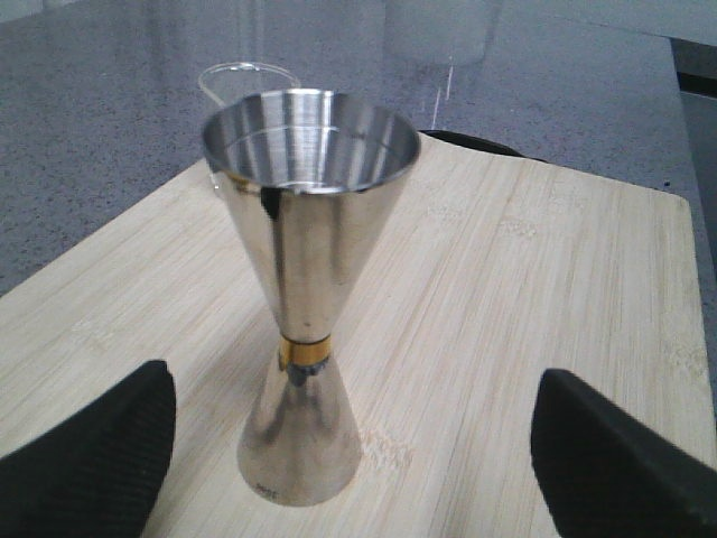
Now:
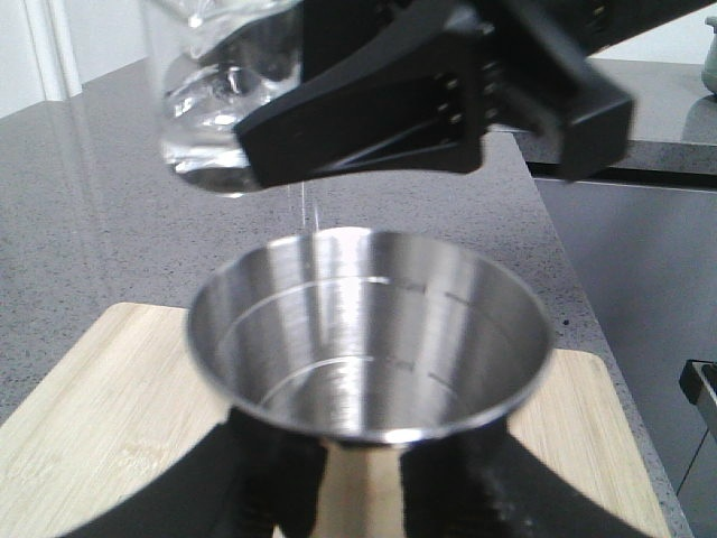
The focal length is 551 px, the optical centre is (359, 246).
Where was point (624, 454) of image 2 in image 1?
[682, 256]
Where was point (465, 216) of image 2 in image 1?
[596, 97]
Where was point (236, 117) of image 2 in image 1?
out of view
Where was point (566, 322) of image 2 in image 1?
[667, 184]
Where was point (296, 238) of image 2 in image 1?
moved
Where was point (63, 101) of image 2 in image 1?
out of view
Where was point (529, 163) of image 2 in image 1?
[681, 73]
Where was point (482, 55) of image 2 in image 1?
out of view
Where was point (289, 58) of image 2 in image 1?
out of view
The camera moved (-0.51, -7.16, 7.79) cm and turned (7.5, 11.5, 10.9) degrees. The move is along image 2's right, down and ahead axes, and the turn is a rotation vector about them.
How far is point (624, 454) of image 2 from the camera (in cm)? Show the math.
Match in image 1: (682, 256)
Lens distortion: small
With the camera's turn undone = (682, 256) rotated by (-7.5, -11.5, -10.9) degrees = (552, 278)
Disparity in y = 278 - 454 = -176 px
Pixels from centre = 278 - 246 = 32 px
Depth = (focal length * move down - pixels from centre * move ahead) / disparity = (551 * (-7.16) - 32 * 7.79) / (-176) = (-3945.16 - 249.28) / (-176) = -4194.44 / (-176) = 23.8 cm
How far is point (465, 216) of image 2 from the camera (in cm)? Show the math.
Match in image 1: (596, 97)
Lens distortion: small
With the camera's turn undone = (596, 97) rotated by (-7.5, -11.5, -10.9) degrees = (447, 150)
Disparity in y = 150 - 216 = -66 px
Pixels from centre = 150 - 246 = -96 px
Depth = (focal length * move down - pixels from centre * move ahead) / disparity = (551 * (-7.16) - (-96) * 7.79) / (-66) = (-3945.16 - (-747.84)) / (-66) = -3197.32 / (-66) = 48.4 cm
